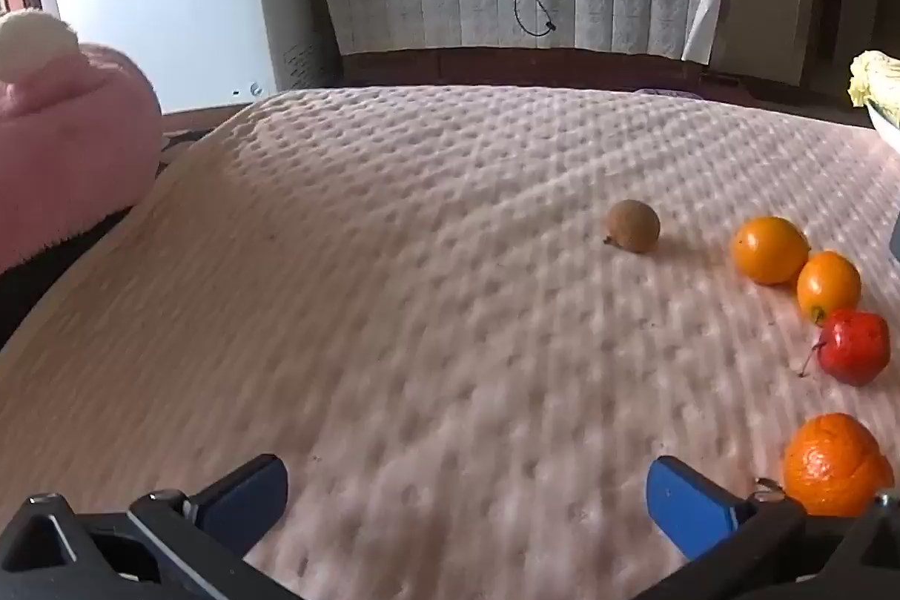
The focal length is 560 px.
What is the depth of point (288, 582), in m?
0.141
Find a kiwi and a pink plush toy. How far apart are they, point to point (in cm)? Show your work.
Kiwi: pixel (632, 222), depth ≈ 24.9 cm
Pink plush toy: pixel (26, 182), depth ≈ 20.9 cm
Offset across the image ≈ 30.5 cm
Depth offset = 24.9 - 20.9 = 4.0 cm
Total distance = sqrt(offset across the image^2 + depth offset^2) = sqrt(30.5^2 + 4.0^2) = 30.8 cm
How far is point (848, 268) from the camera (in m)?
0.200
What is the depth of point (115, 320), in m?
0.232
